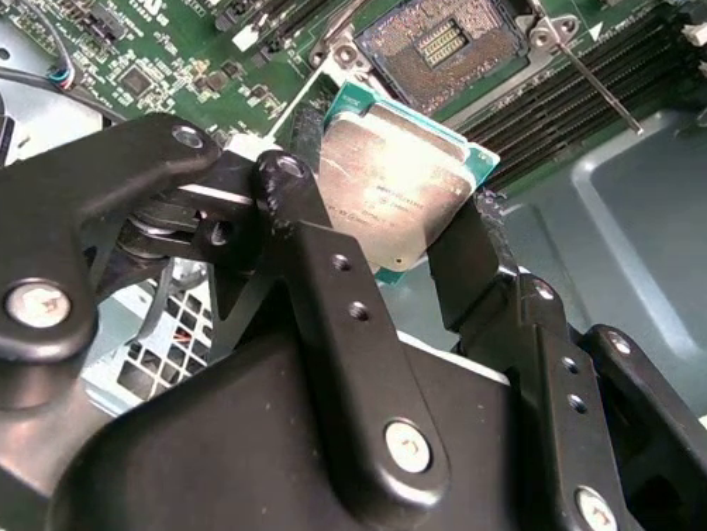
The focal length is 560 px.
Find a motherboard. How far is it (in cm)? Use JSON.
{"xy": [142, 41], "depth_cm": 24.7}
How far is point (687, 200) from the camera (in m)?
0.226
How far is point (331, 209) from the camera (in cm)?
14.8
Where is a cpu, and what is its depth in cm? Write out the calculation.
Pixel: (395, 189)
Endpoints: (319, 153), (448, 222)
Size in pixels = √((448 − 319)² + (222 − 153)²) = 146 px
True size ≈ 3.9 cm
Distance from the camera = focal length × true size ÷ size in pixels = 560 × 3.9 ÷ 146 = 15.0 cm
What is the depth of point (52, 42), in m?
0.247
